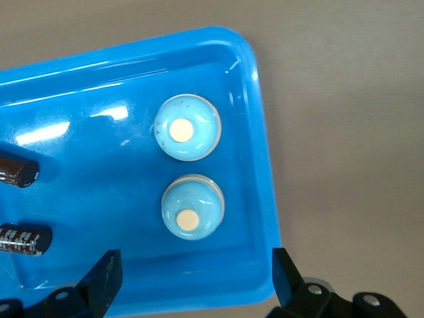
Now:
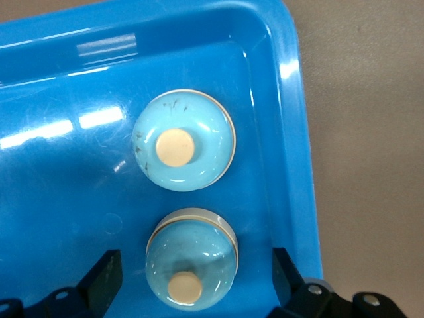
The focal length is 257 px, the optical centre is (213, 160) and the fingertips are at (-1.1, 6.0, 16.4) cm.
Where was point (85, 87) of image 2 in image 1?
[122, 93]
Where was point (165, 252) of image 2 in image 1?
[175, 198]
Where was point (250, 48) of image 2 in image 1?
[228, 67]
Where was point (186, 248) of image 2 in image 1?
[188, 196]
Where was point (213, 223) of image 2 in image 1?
[207, 183]
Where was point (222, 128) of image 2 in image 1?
[211, 119]
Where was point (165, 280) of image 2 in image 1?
[175, 215]
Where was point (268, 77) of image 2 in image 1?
[239, 86]
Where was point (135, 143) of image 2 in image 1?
[156, 128]
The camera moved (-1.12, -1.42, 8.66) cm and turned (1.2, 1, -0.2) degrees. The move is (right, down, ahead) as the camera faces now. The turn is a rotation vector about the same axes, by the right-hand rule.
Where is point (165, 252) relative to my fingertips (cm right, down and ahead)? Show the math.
Same point in image 1: (175, 198)
Lens distortion: small
With the camera's turn undone = (175, 198) rotated by (-1.2, -1, 0.2) degrees = (170, 203)
Disparity in y = 203 − 252 = -49 px
Pixels from centre = 203 − 160 = 43 px
Depth = (focal length × move down − pixels from centre × move ahead) ÷ disparity = (257 × (-1.42) − 43 × 8.66) ÷ (-49) = (-364.94 − 372.38) ÷ (-49) = -737.32 ÷ (-49) = 15.0 cm
Right of the camera = (x − centre x) × depth ÷ focal length = (165 − 213) × 15.0 ÷ 257 = -2.8 cm
Down from the camera = (y − centre y) × depth ÷ focal length = (252 − 160) × 15.0 ÷ 257 = 5.4 cm
From the fingertips = (right, down, depth) − fingertips = (-2.8, 5.4, 15.0) − (-1.1, 6.0, 16.4) = (-1.7, -0.6, -1.4) cm
Is that point where the fingertips would close? yes
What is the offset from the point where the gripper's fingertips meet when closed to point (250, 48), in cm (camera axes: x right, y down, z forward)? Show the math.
Same point in image 1: (228, 67)
Lens distortion: small
With the camera's turn undone = (228, 67) rotated by (-1.2, -1, 0.2) degrees = (224, 73)
Disparity in x = 224 − 250 = -26 px
Pixels from centre = 224 − 213 = 11 px
Depth = (focal length × move right − pixels from centre × move ahead) ÷ disparity = (257 × (-1.12) − 11 × 8.66) ÷ (-26) = (-287.84 − 95.26) ÷ (-26) = -383.1 ÷ (-26) = 14.7 cm
Right of the camera = (x − centre x) × depth ÷ focal length = (250 − 213) × 14.7 ÷ 257 = 2.1 cm
Down from the camera = (y − centre y) × depth ÷ focal length = (48 − 160) × 14.7 ÷ 257 = -6.4 cm
From the fingertips = (right, down, depth) − fingertips = (2.1, -6.4, 14.7) − (-1.1, 6.0, 16.4) = (3.2, -12.4, -1.7) cm
Is that point where the fingertips would close? no
